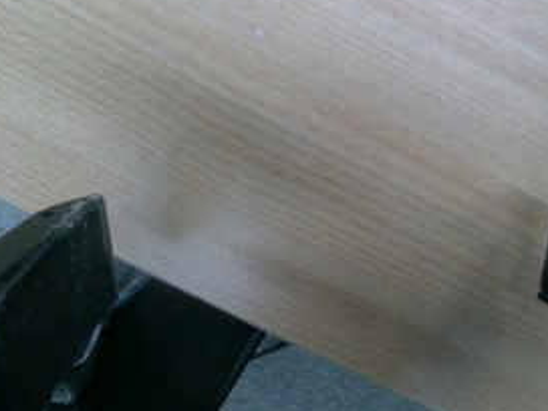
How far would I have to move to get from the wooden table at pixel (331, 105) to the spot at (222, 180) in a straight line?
3.1 cm.
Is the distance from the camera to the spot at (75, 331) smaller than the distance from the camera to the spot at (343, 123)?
Yes.
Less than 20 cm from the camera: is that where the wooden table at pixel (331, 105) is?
Yes.
